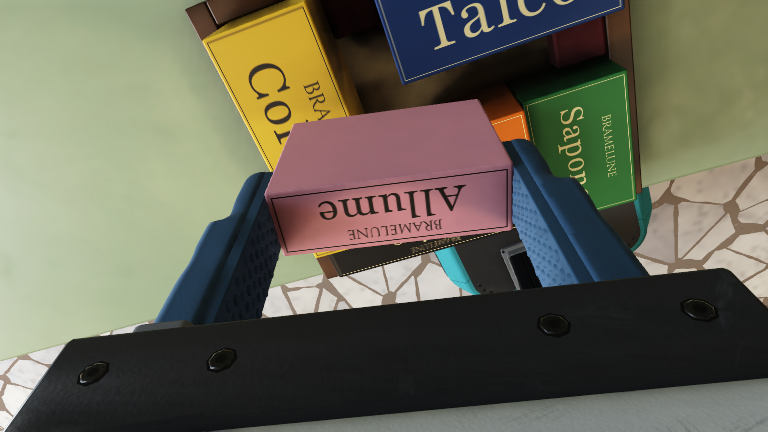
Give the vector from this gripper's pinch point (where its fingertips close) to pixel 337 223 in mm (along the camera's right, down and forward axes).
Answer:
(-17, 14, -15)

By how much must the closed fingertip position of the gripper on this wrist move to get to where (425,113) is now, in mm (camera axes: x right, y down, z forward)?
(14, -27, 17)

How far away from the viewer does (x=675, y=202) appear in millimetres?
1202

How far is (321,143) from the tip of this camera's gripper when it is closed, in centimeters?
2.9

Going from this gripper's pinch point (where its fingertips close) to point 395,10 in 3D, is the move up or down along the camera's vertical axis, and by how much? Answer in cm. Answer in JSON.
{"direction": "up", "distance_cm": 7.8}

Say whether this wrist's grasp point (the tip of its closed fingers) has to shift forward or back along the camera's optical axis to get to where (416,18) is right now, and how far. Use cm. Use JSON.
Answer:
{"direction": "forward", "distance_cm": 4.5}

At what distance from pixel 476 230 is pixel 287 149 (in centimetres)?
7.3

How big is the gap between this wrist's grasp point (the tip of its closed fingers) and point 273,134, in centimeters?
9.5

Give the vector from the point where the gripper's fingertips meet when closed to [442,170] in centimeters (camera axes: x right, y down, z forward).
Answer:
(1.5, -0.2, -2.3)

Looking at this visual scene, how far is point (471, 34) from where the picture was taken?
21.2 cm

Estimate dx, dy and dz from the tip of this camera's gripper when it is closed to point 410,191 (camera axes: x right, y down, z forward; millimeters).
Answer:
(6, 4, -21)

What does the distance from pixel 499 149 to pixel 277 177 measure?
70 millimetres

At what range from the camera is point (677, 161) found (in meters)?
0.305

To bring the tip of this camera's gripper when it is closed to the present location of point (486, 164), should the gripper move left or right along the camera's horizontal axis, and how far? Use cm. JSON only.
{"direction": "right", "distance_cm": 2.8}

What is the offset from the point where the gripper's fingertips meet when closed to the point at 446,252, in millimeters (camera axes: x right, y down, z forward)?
(127, 87, 811)

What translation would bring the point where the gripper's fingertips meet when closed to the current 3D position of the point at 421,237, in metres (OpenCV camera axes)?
(0.010, 0.019, -0.011)

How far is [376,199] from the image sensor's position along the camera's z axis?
0.144 metres

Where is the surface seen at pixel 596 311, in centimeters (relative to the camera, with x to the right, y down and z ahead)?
(3.2, 1.4, 7.1)

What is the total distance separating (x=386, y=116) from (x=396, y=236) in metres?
0.055

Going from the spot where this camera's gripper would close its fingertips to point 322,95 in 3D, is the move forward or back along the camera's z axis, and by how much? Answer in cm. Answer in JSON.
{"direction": "forward", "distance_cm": 6.0}
